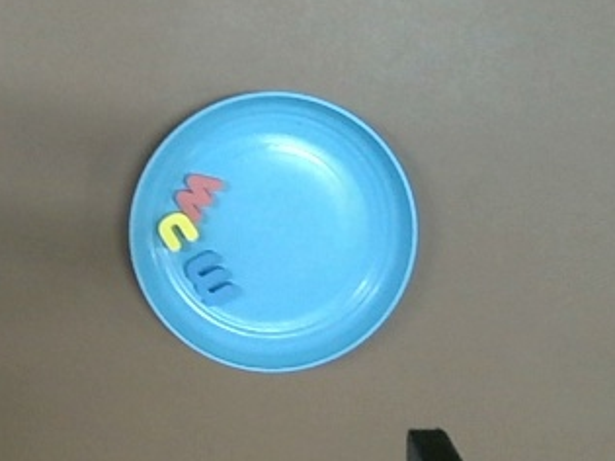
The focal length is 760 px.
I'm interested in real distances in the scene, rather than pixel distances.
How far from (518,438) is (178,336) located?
0.27 metres

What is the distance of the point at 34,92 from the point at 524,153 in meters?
0.35

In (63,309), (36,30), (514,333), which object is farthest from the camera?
(514,333)

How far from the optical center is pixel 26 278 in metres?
0.54

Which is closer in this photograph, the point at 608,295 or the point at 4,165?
the point at 4,165

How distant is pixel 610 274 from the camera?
1.887 feet

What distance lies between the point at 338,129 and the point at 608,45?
0.20 meters

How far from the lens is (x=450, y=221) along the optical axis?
55.6 centimetres

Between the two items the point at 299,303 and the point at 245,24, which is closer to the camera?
the point at 245,24

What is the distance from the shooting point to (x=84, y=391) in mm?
559

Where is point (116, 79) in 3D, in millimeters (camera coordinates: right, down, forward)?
(-134, -105, 511)

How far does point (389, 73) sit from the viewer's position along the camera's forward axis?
0.53m

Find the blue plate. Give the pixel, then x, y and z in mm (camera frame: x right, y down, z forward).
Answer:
(309, 235), at (0, 3, 543)

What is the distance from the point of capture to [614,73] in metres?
0.54

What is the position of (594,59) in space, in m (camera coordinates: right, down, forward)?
(0.200, -0.120, 0.540)

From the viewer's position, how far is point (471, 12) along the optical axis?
1.722ft

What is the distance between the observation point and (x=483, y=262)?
56.4 centimetres

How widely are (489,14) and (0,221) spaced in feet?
1.23
